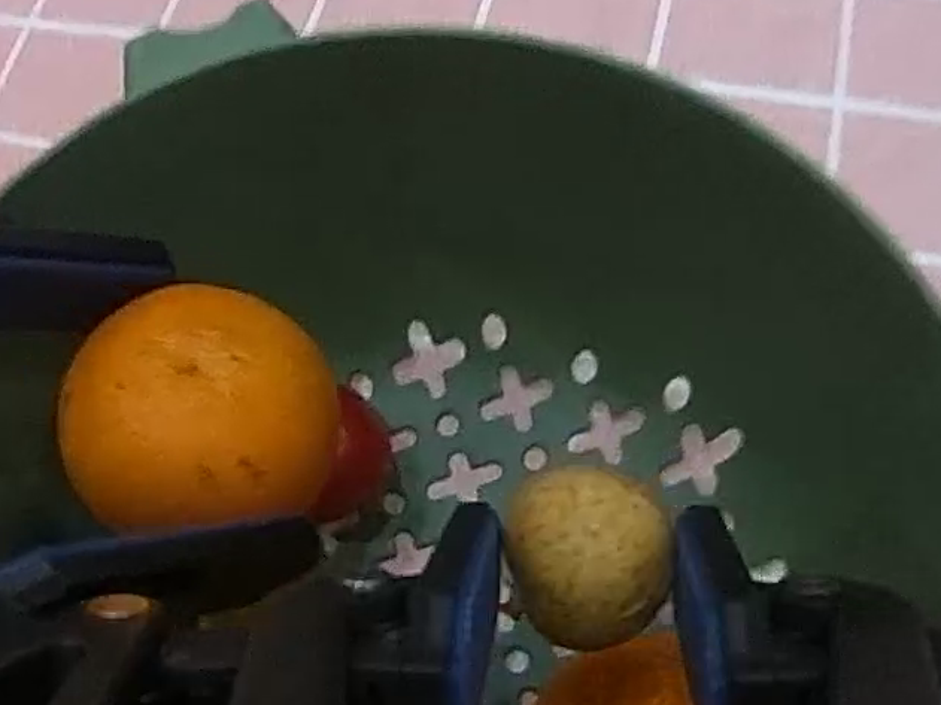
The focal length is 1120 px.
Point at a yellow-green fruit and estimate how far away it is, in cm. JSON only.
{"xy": [585, 532], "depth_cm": 13.3}
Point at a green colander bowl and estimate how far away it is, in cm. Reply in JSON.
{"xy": [543, 251], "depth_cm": 21.8}
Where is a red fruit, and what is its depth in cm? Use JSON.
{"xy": [361, 465], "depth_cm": 19.5}
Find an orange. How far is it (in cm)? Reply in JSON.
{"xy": [196, 406], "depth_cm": 15.5}
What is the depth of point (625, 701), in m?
0.176
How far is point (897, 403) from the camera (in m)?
0.169
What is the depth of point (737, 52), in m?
0.279
